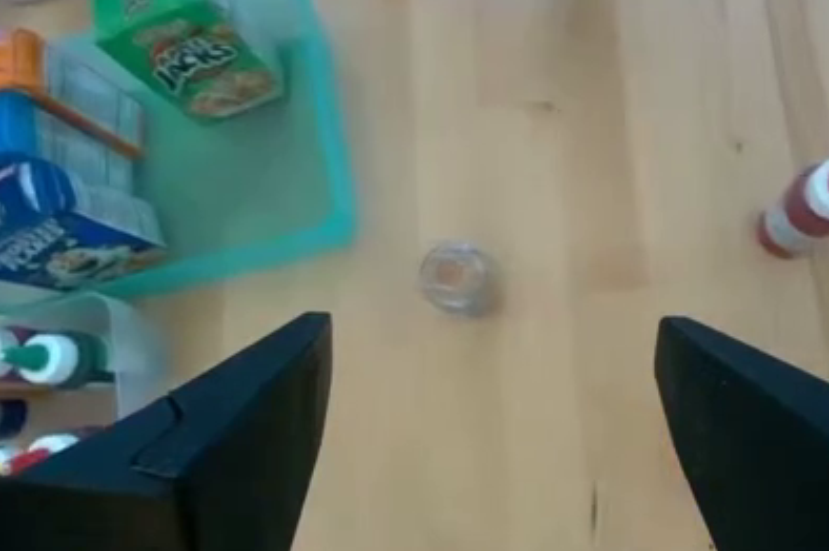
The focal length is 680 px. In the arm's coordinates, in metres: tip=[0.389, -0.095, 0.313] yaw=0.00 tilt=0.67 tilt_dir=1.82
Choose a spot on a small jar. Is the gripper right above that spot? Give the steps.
Small jar: at (457, 278)
Spot straight below the gripper: (549, 411)
Error right in the image ≈ -0.046 m
Error up in the image ≈ 0.071 m
Image right, in the arm's axes = (cos(yaw), sin(yaw)) = (cos(0.00), sin(0.00)) = (1.000, 0.000)
Image up, in the arm's axes = (-sin(yaw), cos(yaw)) = (0.000, 1.000)
Move = error right × image right + error up × image up = -0.046 × (1.000, 0.000) + 0.071 × (0.000, 1.000) = (-0.046, 0.071) m
Goal = tip + move = (0.389, -0.095) + (-0.046, 0.071) = (0.343, -0.024) m
Length of the move = √((-0.046)² + 0.071²) = 0.085 m
Lined up (within 0.02 m)? 0.085 ≥ 0.02, so no
